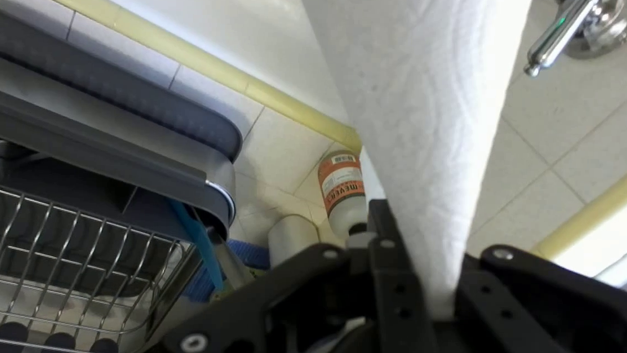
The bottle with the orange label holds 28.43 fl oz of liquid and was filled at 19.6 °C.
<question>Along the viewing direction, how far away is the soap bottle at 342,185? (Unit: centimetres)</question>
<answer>50.7 centimeters.</answer>
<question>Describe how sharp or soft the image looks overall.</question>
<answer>Somewhat soft and slightly blurry</answer>
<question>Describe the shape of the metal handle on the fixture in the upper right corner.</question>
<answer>It is a slim, elongated lever with a small rounded tip.</answer>
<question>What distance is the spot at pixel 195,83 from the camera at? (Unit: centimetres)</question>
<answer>47.2 centimeters.</answer>
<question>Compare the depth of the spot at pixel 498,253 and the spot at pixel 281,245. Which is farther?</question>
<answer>The spot at pixel 281,245.</answer>
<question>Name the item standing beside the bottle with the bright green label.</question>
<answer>The bottle's label is orange, not green.</answer>
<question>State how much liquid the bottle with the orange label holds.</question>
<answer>The bottle with the orange label holds 28.43 fl oz of liquid.</answer>
